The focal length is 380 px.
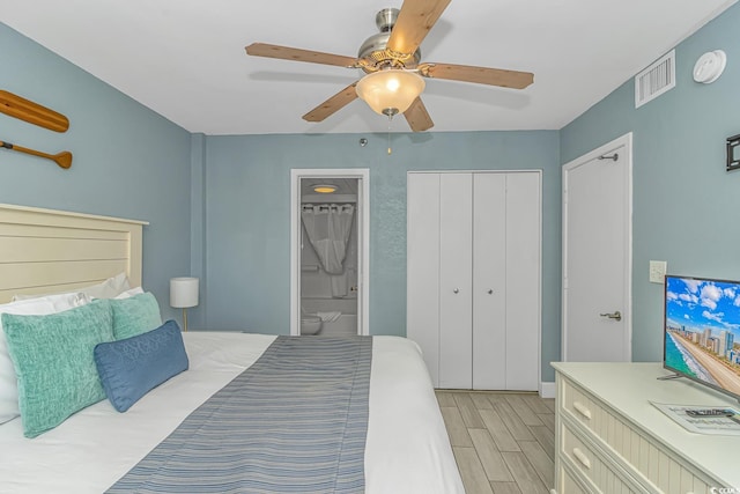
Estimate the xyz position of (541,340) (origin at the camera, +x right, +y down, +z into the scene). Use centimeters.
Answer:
(163, 89, 359)

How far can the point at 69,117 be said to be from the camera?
88.9 inches

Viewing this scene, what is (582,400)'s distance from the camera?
181 centimetres

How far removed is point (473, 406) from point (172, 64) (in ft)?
11.2

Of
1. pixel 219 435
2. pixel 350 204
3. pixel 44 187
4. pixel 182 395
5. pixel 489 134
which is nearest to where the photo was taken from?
pixel 219 435

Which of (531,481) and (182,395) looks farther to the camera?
(531,481)

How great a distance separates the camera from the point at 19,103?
1.91 m

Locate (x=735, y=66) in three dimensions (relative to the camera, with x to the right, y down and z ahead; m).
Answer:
(1.65, -0.82, 1.71)

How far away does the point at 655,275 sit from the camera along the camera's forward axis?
223 centimetres

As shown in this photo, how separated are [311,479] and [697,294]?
1.74m

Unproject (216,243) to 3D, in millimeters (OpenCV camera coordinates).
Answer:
(-1513, -34, 3738)

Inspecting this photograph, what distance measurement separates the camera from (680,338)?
173 cm

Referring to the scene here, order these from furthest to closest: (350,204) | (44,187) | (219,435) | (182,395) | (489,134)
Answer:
1. (350,204)
2. (489,134)
3. (44,187)
4. (182,395)
5. (219,435)

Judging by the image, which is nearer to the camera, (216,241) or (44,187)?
(44,187)

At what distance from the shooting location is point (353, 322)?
550 centimetres

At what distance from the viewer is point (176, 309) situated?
3.39 metres

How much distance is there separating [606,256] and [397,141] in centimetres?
202

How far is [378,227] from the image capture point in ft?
12.0

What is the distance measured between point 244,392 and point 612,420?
1552 millimetres

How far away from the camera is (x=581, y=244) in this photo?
3.13 metres

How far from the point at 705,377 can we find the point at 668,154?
123cm

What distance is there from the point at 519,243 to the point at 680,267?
5.22ft

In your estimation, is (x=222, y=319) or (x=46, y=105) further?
(x=222, y=319)
